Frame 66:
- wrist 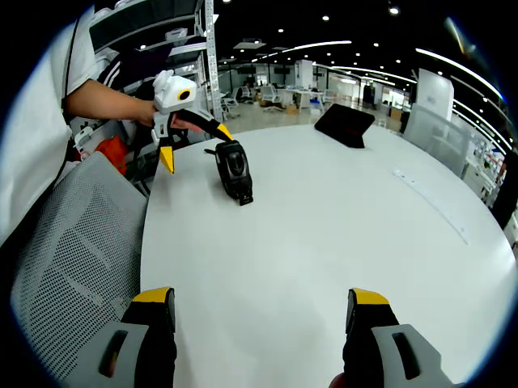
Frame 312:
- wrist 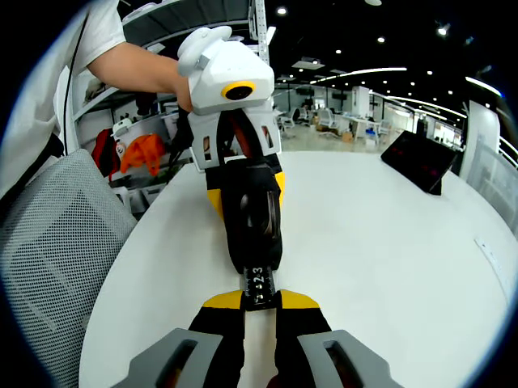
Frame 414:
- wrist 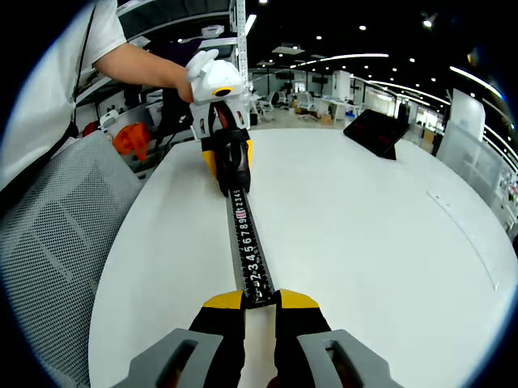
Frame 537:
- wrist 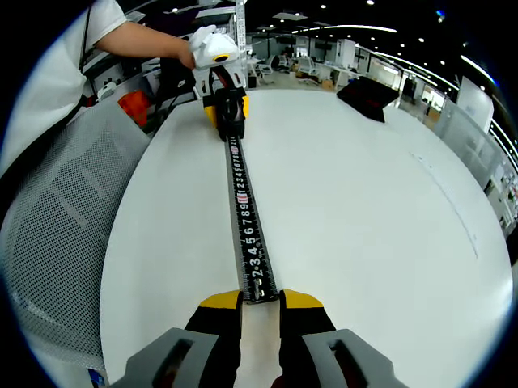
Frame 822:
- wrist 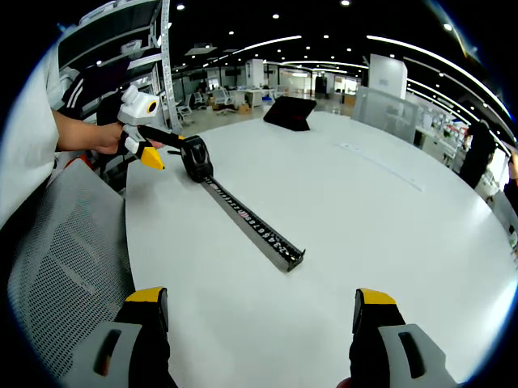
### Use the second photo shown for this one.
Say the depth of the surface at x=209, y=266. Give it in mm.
152 mm

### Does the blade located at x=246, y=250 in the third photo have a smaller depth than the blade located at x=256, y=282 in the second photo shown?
no

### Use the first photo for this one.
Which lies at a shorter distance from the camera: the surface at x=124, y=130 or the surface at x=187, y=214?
the surface at x=187, y=214

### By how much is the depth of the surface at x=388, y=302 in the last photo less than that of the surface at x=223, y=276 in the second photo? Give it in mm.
79 mm

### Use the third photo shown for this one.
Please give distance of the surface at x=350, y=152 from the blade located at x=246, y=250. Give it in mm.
370 mm

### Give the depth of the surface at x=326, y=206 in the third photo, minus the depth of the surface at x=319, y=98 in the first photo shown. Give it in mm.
-3702 mm

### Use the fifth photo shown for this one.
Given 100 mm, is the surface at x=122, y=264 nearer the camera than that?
no

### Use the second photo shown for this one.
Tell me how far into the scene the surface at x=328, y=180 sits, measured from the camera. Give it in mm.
295 mm

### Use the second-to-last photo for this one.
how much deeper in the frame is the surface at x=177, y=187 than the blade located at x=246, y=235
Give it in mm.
58 mm

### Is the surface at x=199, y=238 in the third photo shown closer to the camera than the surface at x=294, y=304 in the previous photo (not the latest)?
no

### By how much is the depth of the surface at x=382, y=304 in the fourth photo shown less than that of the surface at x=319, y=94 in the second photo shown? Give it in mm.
4342 mm

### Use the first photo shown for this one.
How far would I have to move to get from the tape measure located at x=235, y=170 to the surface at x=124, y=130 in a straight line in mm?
1300 mm

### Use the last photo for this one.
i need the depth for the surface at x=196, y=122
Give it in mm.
3561 mm

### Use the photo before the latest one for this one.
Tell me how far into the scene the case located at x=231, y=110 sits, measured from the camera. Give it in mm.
241 mm

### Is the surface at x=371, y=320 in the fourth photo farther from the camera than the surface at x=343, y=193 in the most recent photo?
no

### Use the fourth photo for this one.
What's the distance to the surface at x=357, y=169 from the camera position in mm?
227 mm

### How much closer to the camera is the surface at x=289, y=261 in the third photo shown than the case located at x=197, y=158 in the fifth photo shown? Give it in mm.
148 mm

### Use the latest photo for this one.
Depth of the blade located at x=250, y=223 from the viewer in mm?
226 mm

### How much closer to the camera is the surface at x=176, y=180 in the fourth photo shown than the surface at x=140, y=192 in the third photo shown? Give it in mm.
61 mm

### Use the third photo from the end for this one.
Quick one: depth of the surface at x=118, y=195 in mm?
223 mm

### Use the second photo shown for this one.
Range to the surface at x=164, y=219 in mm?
222 mm

